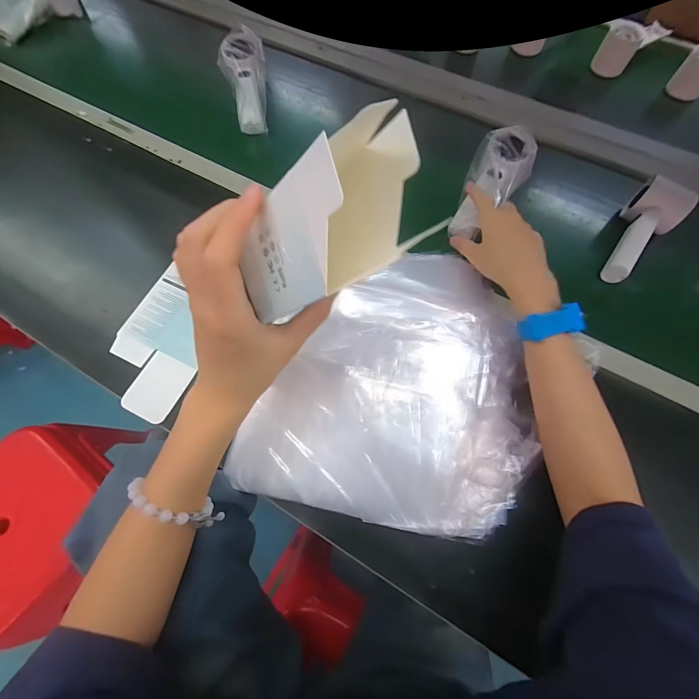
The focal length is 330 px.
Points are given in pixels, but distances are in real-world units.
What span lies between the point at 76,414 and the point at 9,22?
1127 mm

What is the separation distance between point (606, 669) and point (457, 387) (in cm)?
21.2

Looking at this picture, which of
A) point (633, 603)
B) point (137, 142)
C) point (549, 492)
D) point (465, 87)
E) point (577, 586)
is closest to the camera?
point (633, 603)

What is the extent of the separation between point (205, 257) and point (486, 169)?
0.415 m

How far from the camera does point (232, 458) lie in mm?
339

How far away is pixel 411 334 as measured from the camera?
0.358 meters

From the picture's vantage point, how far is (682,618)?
0.193m

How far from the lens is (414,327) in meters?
0.364

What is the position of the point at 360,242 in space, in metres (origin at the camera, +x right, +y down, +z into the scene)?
(0.006, -0.056, 0.171)

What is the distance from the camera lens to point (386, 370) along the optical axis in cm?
34.3

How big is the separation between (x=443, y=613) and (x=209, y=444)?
266 mm

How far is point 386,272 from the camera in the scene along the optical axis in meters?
0.419

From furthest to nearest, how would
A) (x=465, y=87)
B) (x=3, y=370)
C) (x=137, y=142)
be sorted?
(x=3, y=370)
(x=465, y=87)
(x=137, y=142)

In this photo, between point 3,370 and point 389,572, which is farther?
point 3,370

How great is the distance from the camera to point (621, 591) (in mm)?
216

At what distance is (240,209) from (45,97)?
25.71 inches

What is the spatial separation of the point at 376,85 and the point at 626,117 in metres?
0.461

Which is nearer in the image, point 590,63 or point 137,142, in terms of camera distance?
point 137,142

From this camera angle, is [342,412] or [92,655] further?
[342,412]

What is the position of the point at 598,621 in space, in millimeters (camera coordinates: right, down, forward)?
(165, 180, 216)

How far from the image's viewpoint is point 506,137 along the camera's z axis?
0.425 metres

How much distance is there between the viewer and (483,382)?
344 mm

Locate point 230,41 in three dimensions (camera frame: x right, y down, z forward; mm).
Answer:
(-186, -481, 509)
